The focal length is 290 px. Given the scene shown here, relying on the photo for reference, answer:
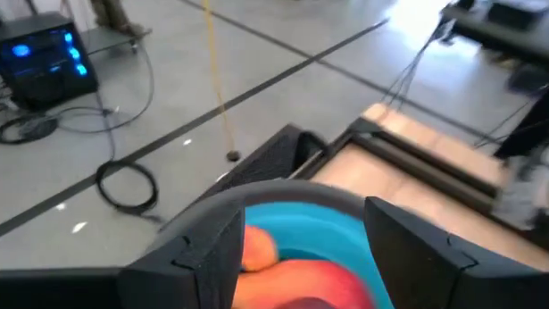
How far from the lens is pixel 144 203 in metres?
1.479

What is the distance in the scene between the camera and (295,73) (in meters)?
2.492

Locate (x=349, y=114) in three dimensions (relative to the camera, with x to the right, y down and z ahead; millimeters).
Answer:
(556, -294, 2140)

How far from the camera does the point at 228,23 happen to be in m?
3.166

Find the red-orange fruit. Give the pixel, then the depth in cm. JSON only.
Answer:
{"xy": [315, 283], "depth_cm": 19.4}

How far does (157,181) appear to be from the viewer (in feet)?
5.245

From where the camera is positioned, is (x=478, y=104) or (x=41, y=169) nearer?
(x=41, y=169)

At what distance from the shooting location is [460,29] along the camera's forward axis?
2.833 feet

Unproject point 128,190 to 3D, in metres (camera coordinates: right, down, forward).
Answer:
(-0.774, 0.192, 1.533)

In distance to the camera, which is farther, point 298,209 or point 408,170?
point 408,170

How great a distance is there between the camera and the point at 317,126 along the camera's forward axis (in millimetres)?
2023

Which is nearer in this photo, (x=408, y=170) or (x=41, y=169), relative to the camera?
(x=408, y=170)

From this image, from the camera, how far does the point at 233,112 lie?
2.070m

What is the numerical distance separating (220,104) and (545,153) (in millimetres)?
1800

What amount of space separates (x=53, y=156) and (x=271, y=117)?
1354mm

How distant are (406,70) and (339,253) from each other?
2860 millimetres

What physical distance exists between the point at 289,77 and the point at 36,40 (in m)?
1.742

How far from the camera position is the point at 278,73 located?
247.4 centimetres
